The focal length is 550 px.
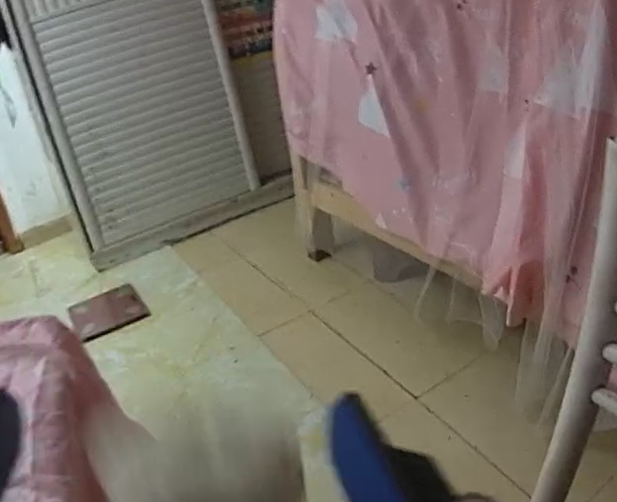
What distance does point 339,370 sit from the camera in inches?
55.95

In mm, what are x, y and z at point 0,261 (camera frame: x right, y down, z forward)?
(-1482, 45, 2353)

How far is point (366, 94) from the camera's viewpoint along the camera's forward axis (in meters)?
1.380

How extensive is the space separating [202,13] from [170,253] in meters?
0.978

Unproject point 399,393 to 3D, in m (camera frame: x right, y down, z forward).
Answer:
(0.234, 0.343, 1.314)

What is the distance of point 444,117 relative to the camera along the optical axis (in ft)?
4.099

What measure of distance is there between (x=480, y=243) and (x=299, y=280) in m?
0.771

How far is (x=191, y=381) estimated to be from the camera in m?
1.455

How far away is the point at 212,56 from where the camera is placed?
207.5cm

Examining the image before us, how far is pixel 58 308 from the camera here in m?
1.890

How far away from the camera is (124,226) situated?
212.2cm

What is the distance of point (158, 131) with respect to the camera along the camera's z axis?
2058mm

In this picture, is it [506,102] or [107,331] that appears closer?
[506,102]

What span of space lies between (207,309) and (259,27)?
1.225m

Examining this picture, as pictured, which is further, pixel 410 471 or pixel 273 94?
pixel 273 94

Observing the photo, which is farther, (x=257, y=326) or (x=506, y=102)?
(x=257, y=326)

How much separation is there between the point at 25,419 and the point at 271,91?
85.69 inches

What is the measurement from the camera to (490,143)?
1.141 metres

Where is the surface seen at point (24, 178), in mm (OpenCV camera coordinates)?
(-1352, -367, 2368)

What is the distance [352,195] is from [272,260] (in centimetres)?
50.5

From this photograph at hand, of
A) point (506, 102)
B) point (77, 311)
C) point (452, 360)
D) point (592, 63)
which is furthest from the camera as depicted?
point (77, 311)

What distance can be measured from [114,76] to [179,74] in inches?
10.26

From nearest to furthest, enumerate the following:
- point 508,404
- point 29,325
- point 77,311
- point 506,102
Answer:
point 29,325, point 506,102, point 508,404, point 77,311
